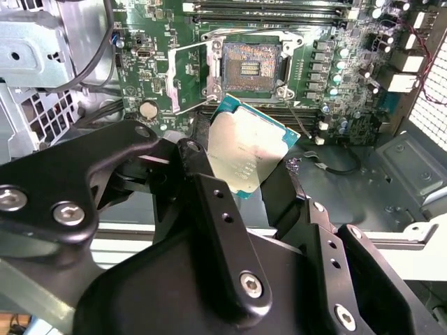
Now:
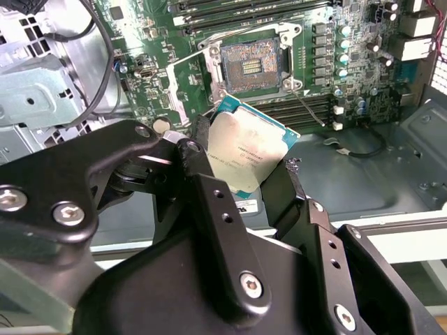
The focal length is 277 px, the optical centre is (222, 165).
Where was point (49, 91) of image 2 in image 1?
[39, 49]
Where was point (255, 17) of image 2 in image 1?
[263, 21]
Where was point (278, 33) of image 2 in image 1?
[281, 41]
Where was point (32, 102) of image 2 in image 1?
[17, 58]
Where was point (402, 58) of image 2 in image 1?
[389, 89]
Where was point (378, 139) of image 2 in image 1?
[354, 159]
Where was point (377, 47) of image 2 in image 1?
[368, 73]
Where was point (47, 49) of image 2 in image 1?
[40, 5]
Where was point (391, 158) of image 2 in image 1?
[363, 179]
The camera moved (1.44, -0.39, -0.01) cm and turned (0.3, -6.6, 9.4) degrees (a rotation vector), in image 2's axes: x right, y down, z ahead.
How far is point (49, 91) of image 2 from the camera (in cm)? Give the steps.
In image 1: (39, 49)
Lens distortion: small
With the camera's turn undone = (39, 49) rotated by (-0.3, 6.6, -9.4) degrees = (67, 85)
Disparity in x = 67 - 49 = 18 px
Pixels from centre = 67 - 222 = -155 px
Depth = (focal length * move right - pixels from centre * move ahead) / disparity = (277 * 1.44 - (-155) * (-0.01)) / 18 = (398.88 - 1.55) / 18 = 397.33 / 18 = 22.1 cm
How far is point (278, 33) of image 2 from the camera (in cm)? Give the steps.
In image 1: (281, 41)
Lens distortion: small
With the camera's turn undone = (281, 41) rotated by (-0.3, 6.6, -9.4) degrees = (293, 29)
Disparity in x = 293 - 278 = 15 px
Pixels from centre = 293 - 222 = 71 px
Depth = (focal length * move right - pixels from centre * move ahead) / disparity = (277 * 1.44 - 71 * (-0.01)) / 15 = (398.88 - (-0.71)) / 15 = 399.59 / 15 = 26.6 cm
